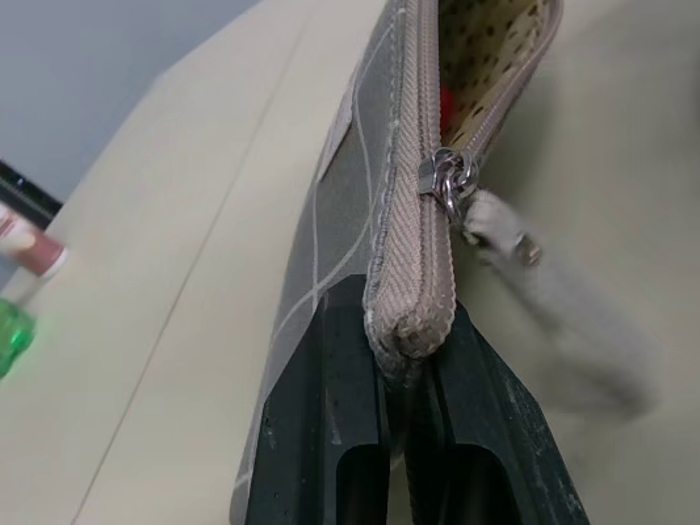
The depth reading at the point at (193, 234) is 33.6 cm.
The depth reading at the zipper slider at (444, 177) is 7.9 cm.
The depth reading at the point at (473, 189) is 7.8 cm.
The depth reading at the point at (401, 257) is 7.2 cm.
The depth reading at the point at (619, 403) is 11.3 cm.
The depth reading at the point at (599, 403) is 11.4 cm.
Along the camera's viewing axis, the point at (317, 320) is 7.5 cm out.
